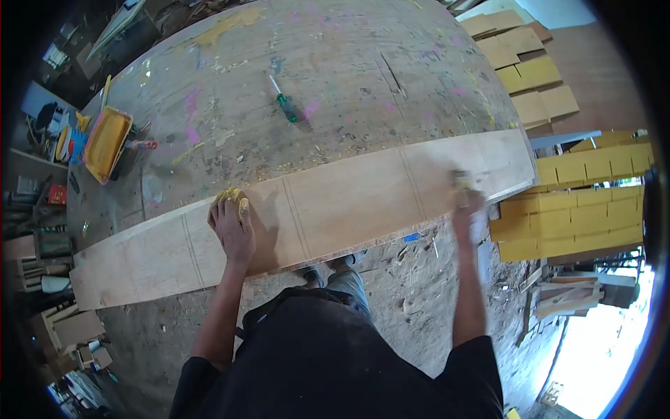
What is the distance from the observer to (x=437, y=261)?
1.459m

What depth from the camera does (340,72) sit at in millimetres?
586

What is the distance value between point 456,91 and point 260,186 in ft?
2.566

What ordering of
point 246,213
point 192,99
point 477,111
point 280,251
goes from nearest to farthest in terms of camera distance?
point 246,213 → point 280,251 → point 192,99 → point 477,111

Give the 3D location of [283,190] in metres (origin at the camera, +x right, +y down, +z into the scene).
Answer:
(-0.112, -0.064, 0.480)

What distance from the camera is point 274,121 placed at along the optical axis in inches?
22.22

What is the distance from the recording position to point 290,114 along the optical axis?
0.544 metres

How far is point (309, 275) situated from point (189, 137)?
1.069 meters

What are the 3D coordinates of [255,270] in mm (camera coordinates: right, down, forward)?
(-179, 121, 469)

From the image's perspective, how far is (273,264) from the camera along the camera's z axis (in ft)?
1.557

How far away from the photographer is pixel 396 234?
0.578 m

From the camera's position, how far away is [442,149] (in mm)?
510

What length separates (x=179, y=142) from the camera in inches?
21.22

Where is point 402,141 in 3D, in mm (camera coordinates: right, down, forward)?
(210, -230, 590)

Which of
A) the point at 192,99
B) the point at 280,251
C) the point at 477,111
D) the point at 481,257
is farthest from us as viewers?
the point at 481,257

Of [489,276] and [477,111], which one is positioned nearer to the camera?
[477,111]

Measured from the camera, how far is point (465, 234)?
442mm

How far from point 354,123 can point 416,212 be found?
312 millimetres

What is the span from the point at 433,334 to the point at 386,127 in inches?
62.36

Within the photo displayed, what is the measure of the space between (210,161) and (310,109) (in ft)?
1.095

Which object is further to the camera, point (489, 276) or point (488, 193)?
point (489, 276)

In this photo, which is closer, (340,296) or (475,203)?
(475,203)

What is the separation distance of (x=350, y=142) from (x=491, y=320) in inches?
82.41
